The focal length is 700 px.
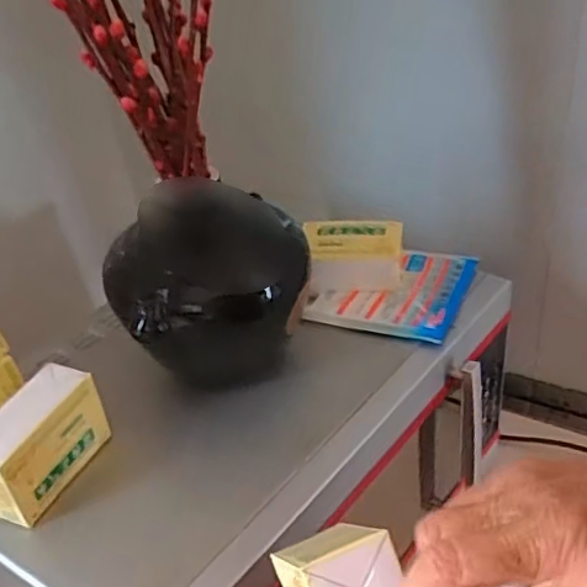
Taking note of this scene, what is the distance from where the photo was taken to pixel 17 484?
19.23 inches

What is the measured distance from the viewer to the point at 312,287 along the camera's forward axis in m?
0.713

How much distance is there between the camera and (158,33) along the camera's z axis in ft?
1.726

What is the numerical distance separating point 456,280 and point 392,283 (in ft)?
0.208

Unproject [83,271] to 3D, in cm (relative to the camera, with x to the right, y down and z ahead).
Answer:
(-30.0, -2.1, 106.3)

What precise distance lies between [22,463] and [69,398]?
0.195 feet

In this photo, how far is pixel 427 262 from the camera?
732mm

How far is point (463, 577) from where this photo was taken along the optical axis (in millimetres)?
222

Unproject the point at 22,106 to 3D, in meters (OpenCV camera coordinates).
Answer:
(-0.309, -0.205, 0.890)

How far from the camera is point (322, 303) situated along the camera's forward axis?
2.274ft

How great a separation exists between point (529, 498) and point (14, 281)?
3.008 ft

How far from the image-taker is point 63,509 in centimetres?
52.7

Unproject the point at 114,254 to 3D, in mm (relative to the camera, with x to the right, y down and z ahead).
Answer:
(-140, -25, 586)

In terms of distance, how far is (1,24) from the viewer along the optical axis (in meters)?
0.816

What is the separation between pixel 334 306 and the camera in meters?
0.685
